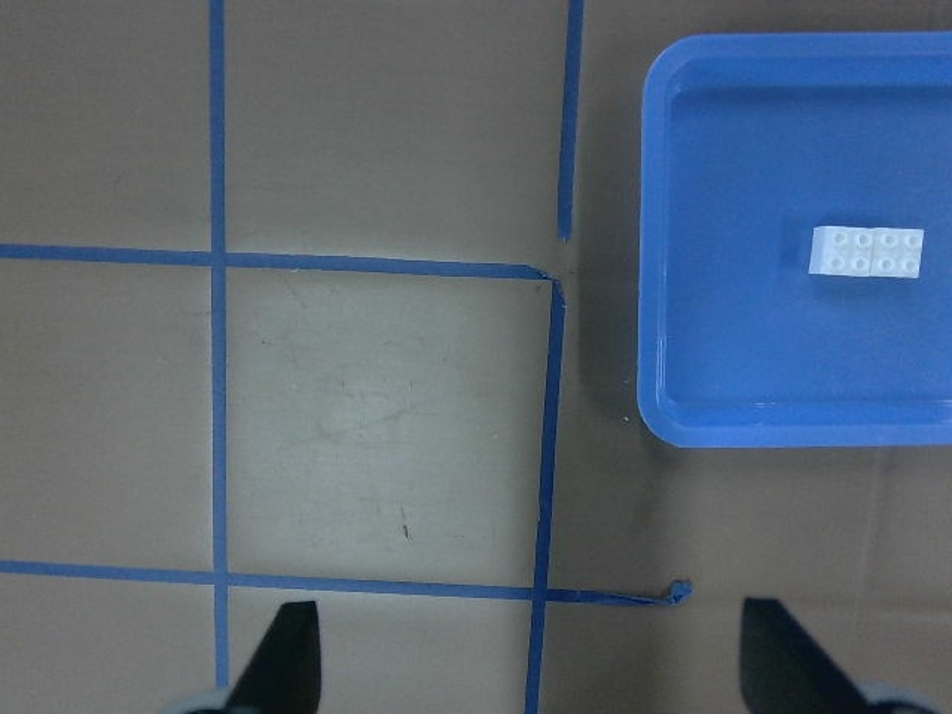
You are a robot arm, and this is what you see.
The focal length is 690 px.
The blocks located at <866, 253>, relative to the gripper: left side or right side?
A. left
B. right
B.
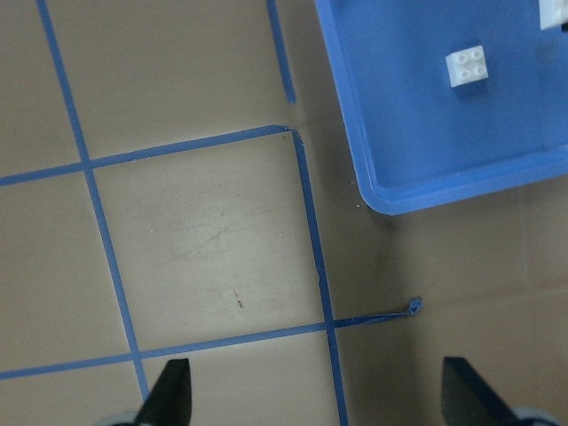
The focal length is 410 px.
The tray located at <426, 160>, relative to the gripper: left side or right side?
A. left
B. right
B.
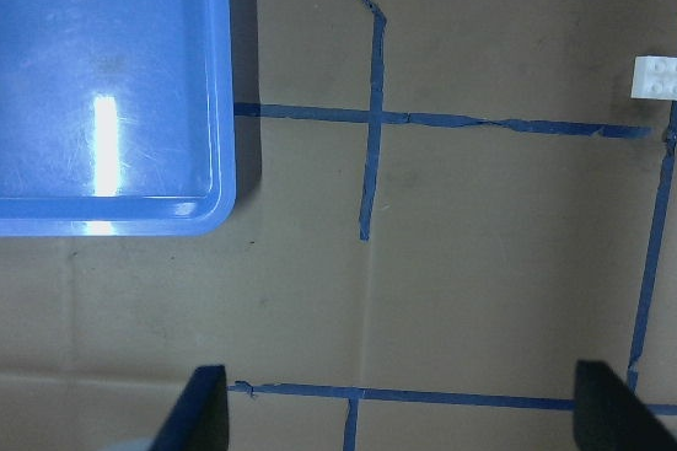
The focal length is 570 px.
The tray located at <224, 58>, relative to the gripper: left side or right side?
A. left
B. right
A.
